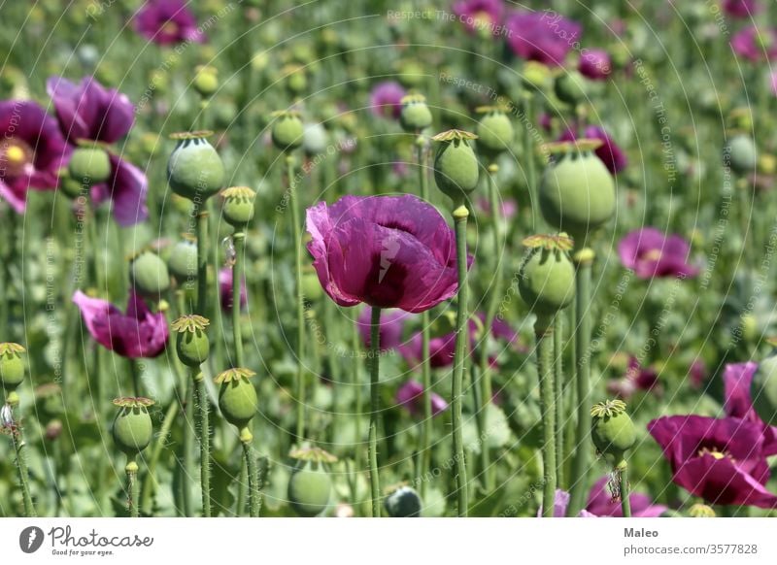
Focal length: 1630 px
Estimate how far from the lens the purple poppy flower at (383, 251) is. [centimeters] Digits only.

83.1

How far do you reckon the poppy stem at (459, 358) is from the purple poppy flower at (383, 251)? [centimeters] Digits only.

7.0

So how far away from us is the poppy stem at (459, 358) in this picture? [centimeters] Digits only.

84.7

